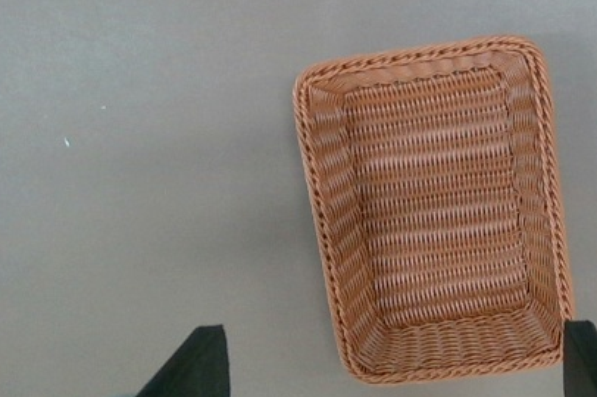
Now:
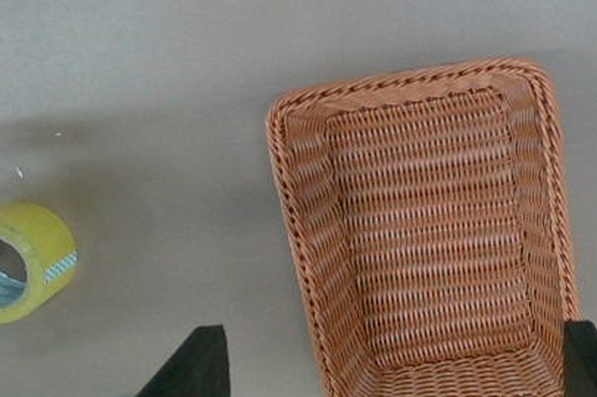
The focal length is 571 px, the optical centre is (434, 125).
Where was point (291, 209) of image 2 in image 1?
[313, 170]
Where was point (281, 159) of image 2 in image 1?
[305, 125]
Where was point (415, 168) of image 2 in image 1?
[423, 139]
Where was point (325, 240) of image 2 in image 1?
[341, 203]
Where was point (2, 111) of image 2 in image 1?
[54, 85]
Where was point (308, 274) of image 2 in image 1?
[326, 230]
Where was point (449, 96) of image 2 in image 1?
[454, 74]
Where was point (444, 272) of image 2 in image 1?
[448, 236]
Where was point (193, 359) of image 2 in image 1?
on the gripper
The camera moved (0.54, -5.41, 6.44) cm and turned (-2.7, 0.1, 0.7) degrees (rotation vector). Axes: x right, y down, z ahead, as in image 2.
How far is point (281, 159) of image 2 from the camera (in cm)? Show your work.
Match in image 1: (305, 125)
Lens distortion: small
With the camera's turn undone = (305, 125) rotated by (2.7, -0.1, -0.7) degrees = (304, 100)
Shift in y = 100 - 159 = -59 px
Pixels from centre = 100 - 125 = -25 px
Depth = (focal length * move down - pixels from centre * move ahead) / shift = (571 * (-5.41) - (-25) * 6.44) / (-59) = (-3089.11 - (-161)) / (-59) = -2928.11 / (-59) = 49.6 cm
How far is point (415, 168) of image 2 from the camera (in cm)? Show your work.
Match in image 1: (423, 139)
Lens distortion: small
With the camera's turn undone = (423, 139) rotated by (2.7, -0.1, -0.7) degrees = (422, 112)
Shift in y = 112 - 168 = -56 px
Pixels from centre = 112 - 125 = -13 px
Depth = (focal length * move down - pixels from centre * move ahead) / shift = (571 * (-5.41) - (-13) * 6.44) / (-56) = (-3089.11 - (-83.72)) / (-56) = -3005.39 / (-56) = 53.7 cm
